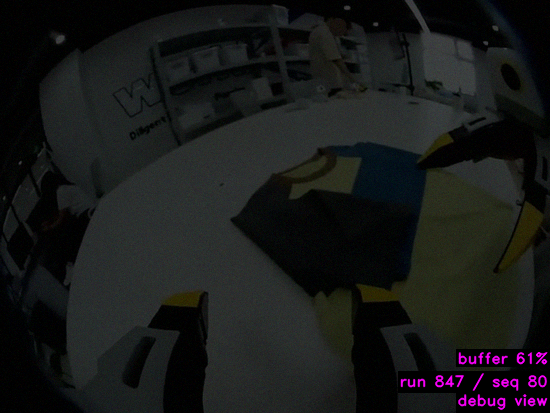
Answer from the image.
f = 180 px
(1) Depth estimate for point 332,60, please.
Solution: 133.7 cm
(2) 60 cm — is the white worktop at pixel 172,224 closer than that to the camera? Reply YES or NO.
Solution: YES
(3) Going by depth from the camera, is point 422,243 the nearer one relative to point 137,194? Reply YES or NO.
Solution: YES
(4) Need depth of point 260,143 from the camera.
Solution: 49.1 cm
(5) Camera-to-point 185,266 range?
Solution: 20.1 cm
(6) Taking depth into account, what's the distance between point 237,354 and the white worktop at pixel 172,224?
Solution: 23.9 cm
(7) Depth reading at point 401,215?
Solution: 18.7 cm
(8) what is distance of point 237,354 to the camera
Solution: 11.4 cm
